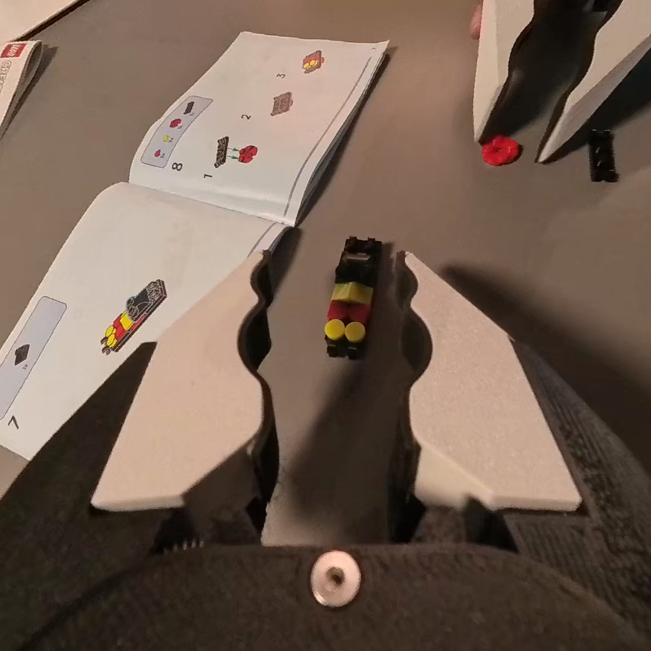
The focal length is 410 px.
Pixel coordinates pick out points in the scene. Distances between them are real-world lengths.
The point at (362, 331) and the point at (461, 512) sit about 0.095 meters from each other.
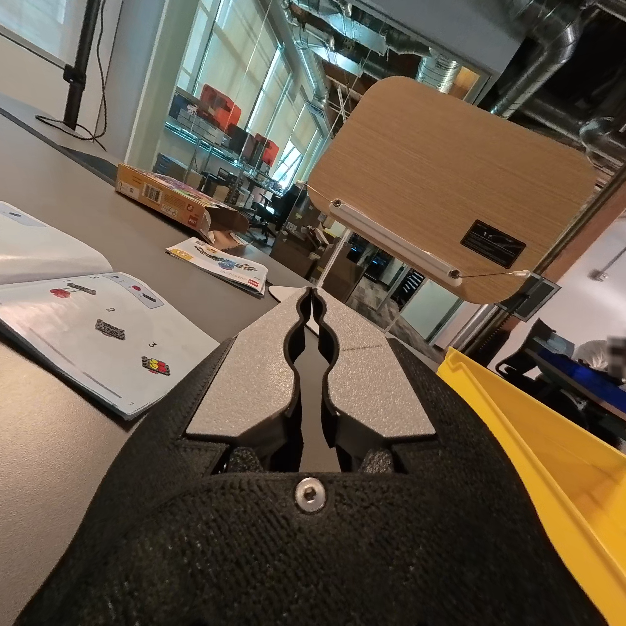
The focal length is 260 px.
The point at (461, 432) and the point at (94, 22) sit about 1.062 meters from each other.
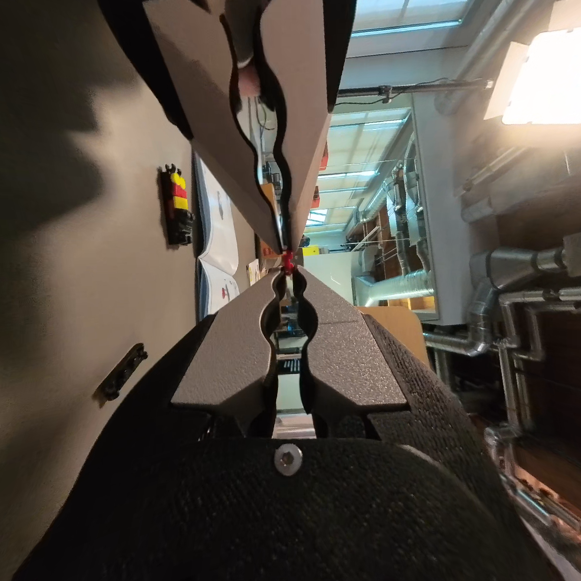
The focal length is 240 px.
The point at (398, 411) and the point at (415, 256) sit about 4.917 meters from each other.
